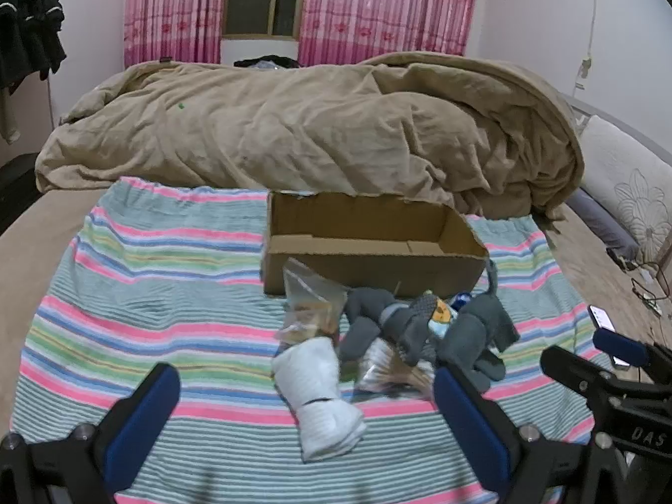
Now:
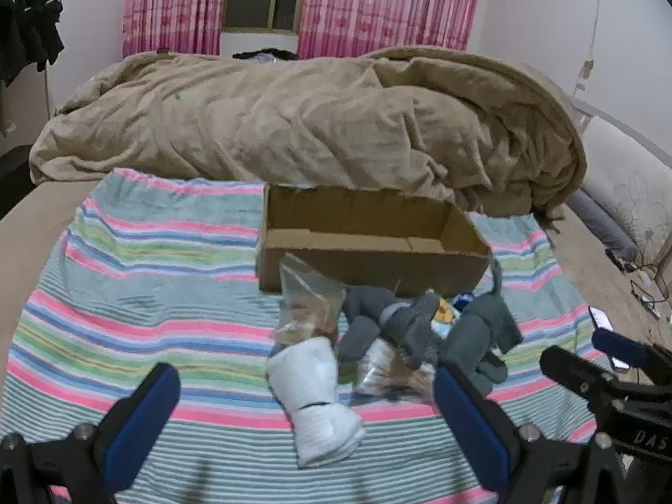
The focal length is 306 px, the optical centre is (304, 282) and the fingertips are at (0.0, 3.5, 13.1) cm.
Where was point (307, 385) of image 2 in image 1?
[311, 382]
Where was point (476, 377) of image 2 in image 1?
[474, 375]
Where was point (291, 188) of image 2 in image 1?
[294, 195]
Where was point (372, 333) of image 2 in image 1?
[372, 332]
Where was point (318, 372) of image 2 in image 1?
[321, 370]
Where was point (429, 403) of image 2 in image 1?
[428, 399]
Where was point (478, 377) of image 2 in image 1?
[476, 375]
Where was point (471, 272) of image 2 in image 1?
[469, 274]
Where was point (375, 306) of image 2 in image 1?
[375, 307]
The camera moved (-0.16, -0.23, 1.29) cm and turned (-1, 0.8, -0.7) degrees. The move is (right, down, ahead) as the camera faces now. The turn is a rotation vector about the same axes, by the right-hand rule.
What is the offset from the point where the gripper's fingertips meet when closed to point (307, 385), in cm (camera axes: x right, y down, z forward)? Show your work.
Match in image 1: (311, 382)
Lens distortion: small
Corrected for the turn = (311, 382) rotated by (1, -0.8, 0.7) degrees = (306, 376)
Parallax in y = 376 - 385 = -9 px, too small to triangulate
Estimated depth ~ 20.5 cm
Right of the camera ~ 0.2 cm
Down from the camera ~ 7.2 cm
From the fingertips = (right, down, depth) - fingertips = (0.2, 7.2, 20.5) - (0.0, 3.5, 13.1) = (0.2, 3.7, 7.4) cm
Would closing now pinch that exact spot? no
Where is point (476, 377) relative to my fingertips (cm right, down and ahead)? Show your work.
Match in image 1: (474, 375)
Lens distortion: noticeable, but triangulation still works here
Corrected for the turn = (474, 375) rotated by (1, -0.8, 0.7) degrees = (466, 371)
Parallax in x = 466 - 476 = -10 px
Pixels from centre = 466 - 304 = 162 px
Depth = (focal length * move right - pixels from centre * move ahead) / parallax = (306 * (-0.16) - 162 * 1.29) / (-10) = (-48.96 - 208.98) / (-10) = -257.94 / (-10) = 25.8 cm
Right of the camera ~ 17.0 cm
Down from the camera ~ 9.4 cm
From the fingertips = (right, down, depth) - fingertips = (17.0, 9.4, 25.8) - (0.0, 3.5, 13.1) = (17.0, 5.9, 12.7) cm
Would closing now pinch that exact spot? no
